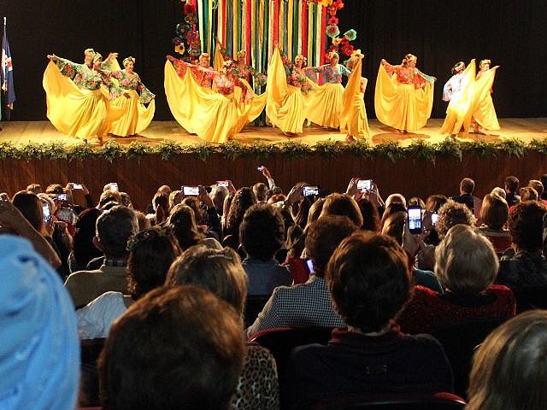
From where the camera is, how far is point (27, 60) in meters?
13.5

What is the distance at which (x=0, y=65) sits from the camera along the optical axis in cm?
1139

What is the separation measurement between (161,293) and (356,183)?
5.42 metres

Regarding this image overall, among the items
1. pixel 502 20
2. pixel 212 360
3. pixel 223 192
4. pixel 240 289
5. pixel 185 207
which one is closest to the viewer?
pixel 212 360

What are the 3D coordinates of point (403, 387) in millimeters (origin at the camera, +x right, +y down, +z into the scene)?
(347, 485, 2146)

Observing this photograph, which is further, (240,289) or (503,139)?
(503,139)

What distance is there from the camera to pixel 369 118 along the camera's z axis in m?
15.1

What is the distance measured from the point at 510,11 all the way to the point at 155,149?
819 centimetres

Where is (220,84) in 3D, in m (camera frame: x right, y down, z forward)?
(-0.74, -1.69, 11.23)

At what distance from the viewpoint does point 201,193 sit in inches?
259

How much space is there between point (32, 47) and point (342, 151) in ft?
19.8

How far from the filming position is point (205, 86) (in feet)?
37.5

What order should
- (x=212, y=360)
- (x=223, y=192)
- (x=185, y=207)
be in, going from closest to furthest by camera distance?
1. (x=212, y=360)
2. (x=185, y=207)
3. (x=223, y=192)

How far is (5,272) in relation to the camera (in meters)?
0.93

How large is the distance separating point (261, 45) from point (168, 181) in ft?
14.0

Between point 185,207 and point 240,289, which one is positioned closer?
point 240,289

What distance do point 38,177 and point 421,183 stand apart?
501 centimetres

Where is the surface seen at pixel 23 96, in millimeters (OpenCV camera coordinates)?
(-4251, -1841, 13642)

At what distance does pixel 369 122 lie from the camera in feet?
47.7

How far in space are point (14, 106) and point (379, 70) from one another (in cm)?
620

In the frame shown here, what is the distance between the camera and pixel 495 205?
4420mm

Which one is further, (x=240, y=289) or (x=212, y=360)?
(x=240, y=289)

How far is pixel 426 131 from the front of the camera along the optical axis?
12932 millimetres
